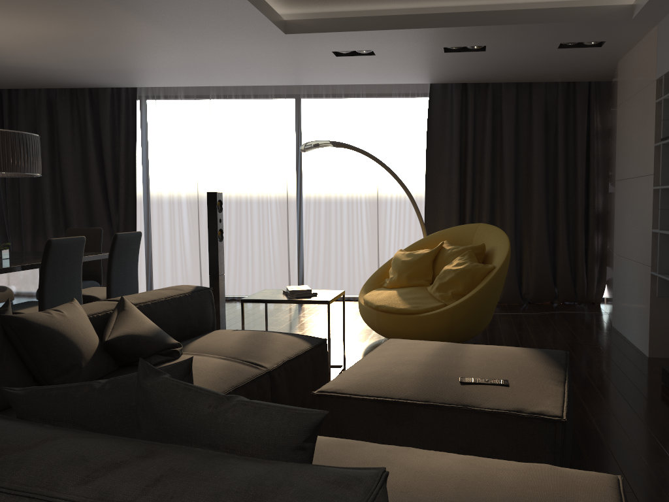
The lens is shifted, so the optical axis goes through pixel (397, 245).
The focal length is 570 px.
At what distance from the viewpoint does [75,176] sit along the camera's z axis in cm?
687

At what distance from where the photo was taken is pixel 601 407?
3341 mm

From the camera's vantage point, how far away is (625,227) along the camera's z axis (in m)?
5.10

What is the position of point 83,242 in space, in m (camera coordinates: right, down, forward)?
(-2.21, -0.02, 4.04)

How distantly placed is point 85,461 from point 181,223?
6247 mm

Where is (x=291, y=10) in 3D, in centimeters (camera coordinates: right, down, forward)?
(-83, -183, 447)

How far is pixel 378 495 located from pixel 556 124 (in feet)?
19.8

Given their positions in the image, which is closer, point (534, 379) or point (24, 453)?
point (24, 453)

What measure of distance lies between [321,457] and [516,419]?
84 centimetres

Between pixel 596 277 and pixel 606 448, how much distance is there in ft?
13.3

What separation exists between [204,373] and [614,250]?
417 cm

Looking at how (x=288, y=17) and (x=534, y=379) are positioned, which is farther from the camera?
(x=288, y=17)

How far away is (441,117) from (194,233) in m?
3.30

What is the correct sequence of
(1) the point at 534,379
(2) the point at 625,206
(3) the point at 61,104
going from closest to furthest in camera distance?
1. (1) the point at 534,379
2. (2) the point at 625,206
3. (3) the point at 61,104

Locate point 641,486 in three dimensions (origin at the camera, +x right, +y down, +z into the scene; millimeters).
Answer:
(1020, 1011, 2409)

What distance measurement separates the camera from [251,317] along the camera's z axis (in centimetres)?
600

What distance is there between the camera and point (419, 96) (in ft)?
22.4

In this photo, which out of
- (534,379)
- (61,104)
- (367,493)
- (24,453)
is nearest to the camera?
(367,493)

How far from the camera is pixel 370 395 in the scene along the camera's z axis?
7.89 feet

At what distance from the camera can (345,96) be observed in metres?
6.88

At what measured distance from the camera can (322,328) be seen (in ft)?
18.0

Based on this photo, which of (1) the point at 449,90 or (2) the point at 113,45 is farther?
(1) the point at 449,90

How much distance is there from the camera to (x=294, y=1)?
169 inches
